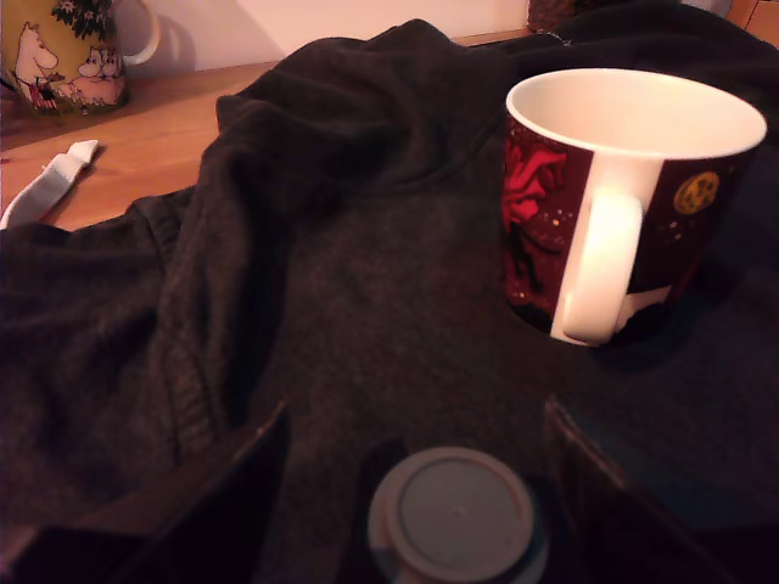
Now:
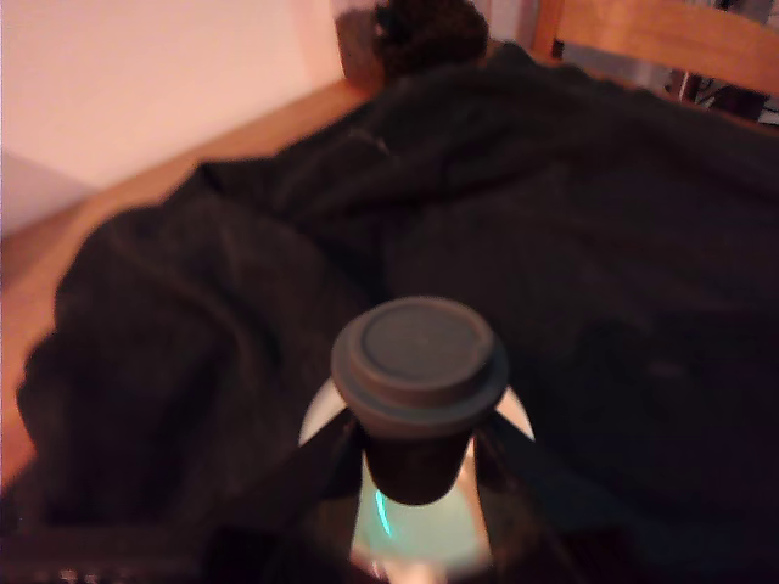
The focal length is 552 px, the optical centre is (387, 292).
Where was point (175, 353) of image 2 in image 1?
[353, 126]
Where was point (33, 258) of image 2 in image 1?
[229, 85]
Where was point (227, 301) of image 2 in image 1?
[408, 98]
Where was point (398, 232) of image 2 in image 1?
hidden
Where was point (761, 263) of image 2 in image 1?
out of view
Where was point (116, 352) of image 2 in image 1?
[301, 113]
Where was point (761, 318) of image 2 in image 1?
out of view
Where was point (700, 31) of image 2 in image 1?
out of view
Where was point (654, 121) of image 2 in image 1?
out of view
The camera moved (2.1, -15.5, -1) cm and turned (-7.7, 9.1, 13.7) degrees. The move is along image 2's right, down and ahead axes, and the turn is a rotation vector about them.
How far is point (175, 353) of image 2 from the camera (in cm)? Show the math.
Same point in image 1: (353, 126)
Lens distortion: small
With the camera's turn undone = (353, 126) rotated by (7.7, -9.1, -13.7) degrees = (209, 61)
Parallax in y = 61 - 353 = -292 px
Pixels from centre = 61 - 292 = -231 px
Depth = (focal length × move down - pixels from centre × move ahead) / parallax = (552 × (-15.5) - (-231) × (-1)) / (-292) = (-8556 - 231) / (-292) = -8787 / (-292) = 30.1 cm
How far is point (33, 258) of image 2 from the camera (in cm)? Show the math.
Same point in image 1: (229, 85)
Lens distortion: small
With the camera's turn undone = (229, 85) rotated by (7.7, -9.1, -13.7) degrees = (55, 39)
Parallax in y = 39 - 258 = -219 px
Pixels from centre = 39 - 292 = -253 px
Depth = (focal length × move down - pixels from centre × move ahead) / parallax = (552 × (-15.5) - (-253) × (-1)) / (-219) = (-8556 - 253) / (-219) = -8809 / (-219) = 40.2 cm
